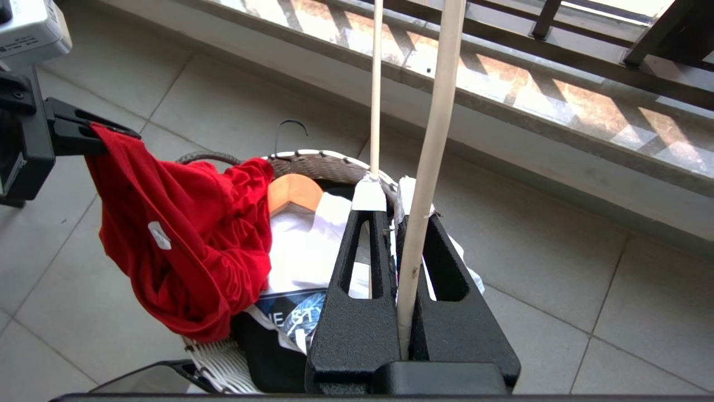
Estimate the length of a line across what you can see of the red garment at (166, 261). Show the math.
Actual span ≈ 17.8 cm
Opposite edges: (155, 317), (188, 164)
Span in the image = √((188 - 155)² + (317 - 164)²) = 157 px
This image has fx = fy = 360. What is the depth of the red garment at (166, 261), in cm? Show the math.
Distance from the camera = focal length × actual span / span in the image = 360 × 17.8 / 157 = 40.8 cm
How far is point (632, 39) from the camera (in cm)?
49.4
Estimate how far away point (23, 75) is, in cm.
23.9
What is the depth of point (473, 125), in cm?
65.5
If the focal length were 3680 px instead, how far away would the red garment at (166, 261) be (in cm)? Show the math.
Distance from the camera = focal length × actual span / span in the image = 3680 × 17.8 / 157 = 417.2 cm
